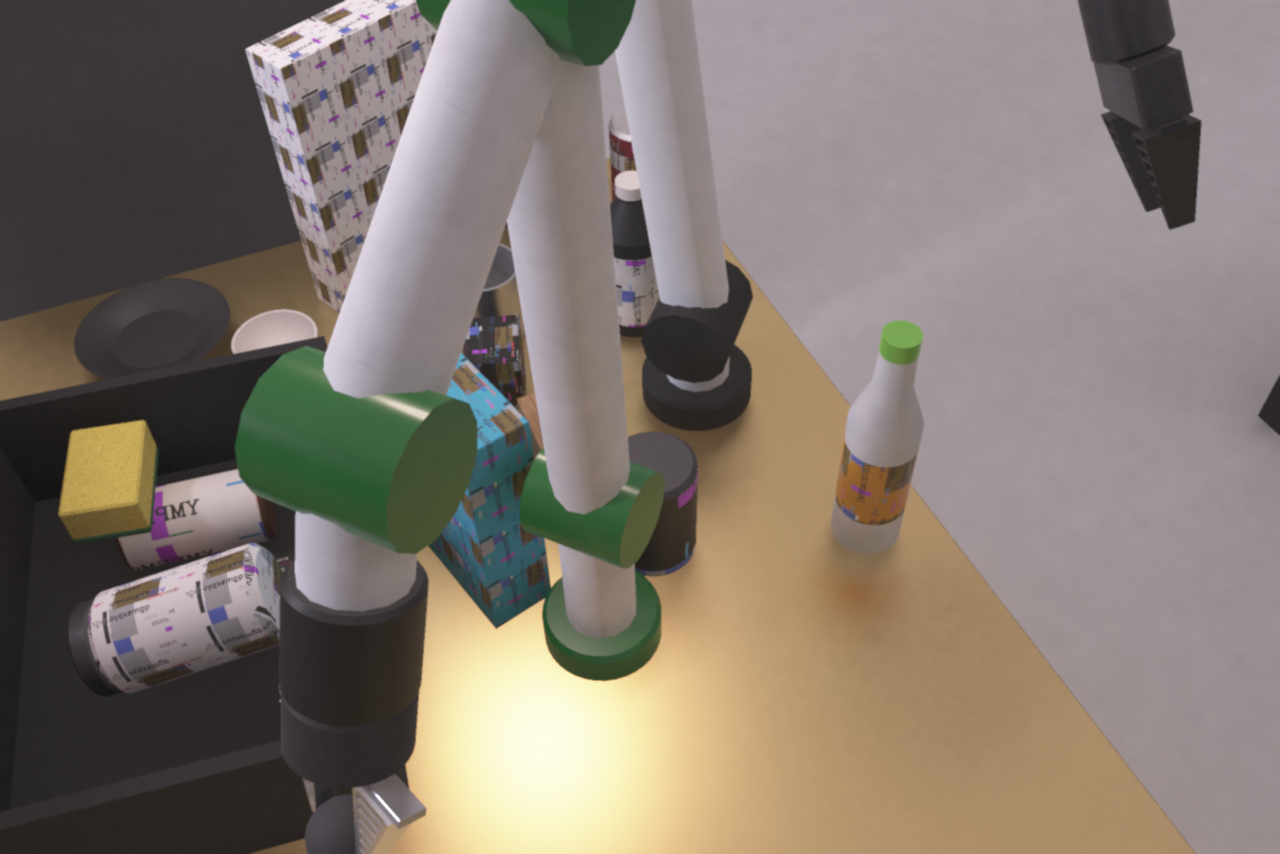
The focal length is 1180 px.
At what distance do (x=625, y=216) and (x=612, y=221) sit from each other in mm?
15

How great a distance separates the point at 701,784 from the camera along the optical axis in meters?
0.88

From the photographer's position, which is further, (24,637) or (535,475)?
(24,637)

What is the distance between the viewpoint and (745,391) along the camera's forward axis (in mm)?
1113

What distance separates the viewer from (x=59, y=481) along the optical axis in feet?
3.50

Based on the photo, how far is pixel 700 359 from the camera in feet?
3.47

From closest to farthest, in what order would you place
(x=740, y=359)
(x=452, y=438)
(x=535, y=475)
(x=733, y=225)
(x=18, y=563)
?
(x=452, y=438) < (x=535, y=475) < (x=18, y=563) < (x=740, y=359) < (x=733, y=225)

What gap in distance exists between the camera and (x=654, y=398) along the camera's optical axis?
43.80 inches

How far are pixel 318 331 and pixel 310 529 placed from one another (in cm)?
73.6

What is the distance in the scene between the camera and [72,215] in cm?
150.0

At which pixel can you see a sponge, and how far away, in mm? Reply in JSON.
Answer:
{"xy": [109, 482], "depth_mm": 952}

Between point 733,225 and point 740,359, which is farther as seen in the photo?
point 733,225

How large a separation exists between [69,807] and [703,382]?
2.022 feet

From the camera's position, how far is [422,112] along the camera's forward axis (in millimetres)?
516

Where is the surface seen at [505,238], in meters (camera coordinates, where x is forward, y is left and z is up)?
(1.325, 0.151, 0.211)

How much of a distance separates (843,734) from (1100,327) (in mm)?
1745

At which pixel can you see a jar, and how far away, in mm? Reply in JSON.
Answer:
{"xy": [177, 621], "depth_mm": 824}

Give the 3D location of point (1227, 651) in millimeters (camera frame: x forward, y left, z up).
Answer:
(1893, -940, -359)

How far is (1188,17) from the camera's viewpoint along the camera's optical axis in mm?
3226
